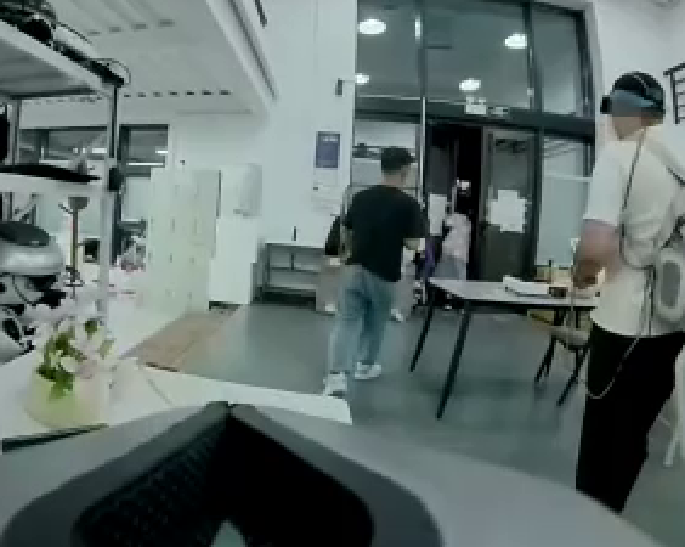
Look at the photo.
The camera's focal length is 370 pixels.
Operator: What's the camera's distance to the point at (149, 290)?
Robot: approx. 4.21 m
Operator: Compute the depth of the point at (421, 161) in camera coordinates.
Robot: approx. 4.75 m
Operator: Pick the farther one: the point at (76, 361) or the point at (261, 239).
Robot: the point at (261, 239)
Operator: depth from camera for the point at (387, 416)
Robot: approx. 2.22 m
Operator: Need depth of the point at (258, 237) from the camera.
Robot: approx. 4.29 m
